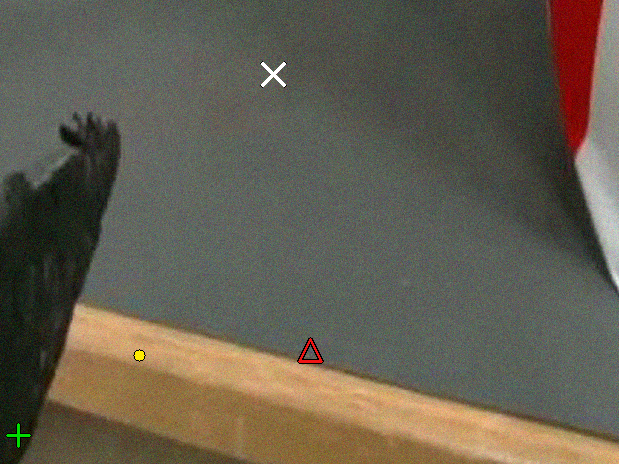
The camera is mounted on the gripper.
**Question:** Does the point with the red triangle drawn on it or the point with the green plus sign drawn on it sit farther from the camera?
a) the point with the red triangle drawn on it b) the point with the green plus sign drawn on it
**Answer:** a

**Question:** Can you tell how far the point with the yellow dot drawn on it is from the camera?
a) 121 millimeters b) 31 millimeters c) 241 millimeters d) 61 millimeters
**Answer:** c

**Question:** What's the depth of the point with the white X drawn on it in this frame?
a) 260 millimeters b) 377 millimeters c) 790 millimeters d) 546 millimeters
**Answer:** b

